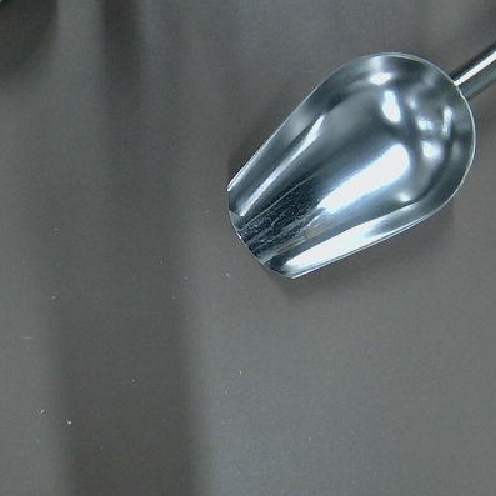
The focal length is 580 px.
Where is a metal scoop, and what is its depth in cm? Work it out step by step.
Location: (360, 166)
Endpoints: (374, 55), (473, 154)
Span in pixels = √((473 − 374)² + (154 − 55)²) = 140 px
Actual span ≈ 7.7 cm
Distance from the camera = focal length × actual span ÷ span in pixels = 580 × 7.7 ÷ 140 = 31.9 cm
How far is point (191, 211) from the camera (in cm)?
37.4
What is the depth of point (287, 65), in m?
0.367
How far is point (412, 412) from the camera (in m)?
0.370
